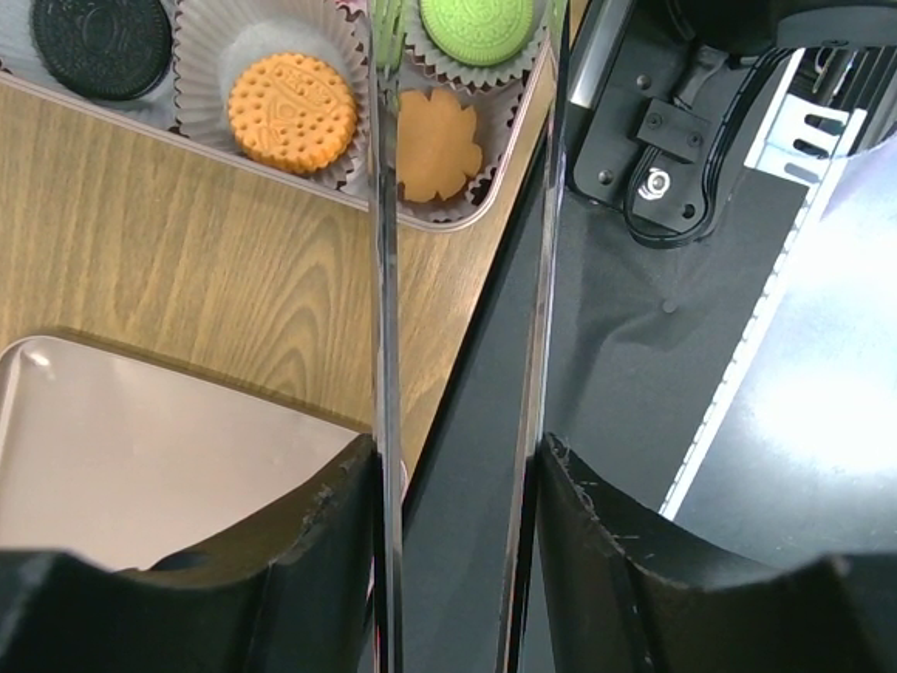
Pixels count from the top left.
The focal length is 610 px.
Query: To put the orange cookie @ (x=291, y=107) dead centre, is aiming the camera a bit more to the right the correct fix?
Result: no
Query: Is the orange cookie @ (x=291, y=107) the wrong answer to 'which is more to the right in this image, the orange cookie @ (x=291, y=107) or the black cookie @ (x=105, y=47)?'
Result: no
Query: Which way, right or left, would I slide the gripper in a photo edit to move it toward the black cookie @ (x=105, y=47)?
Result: left
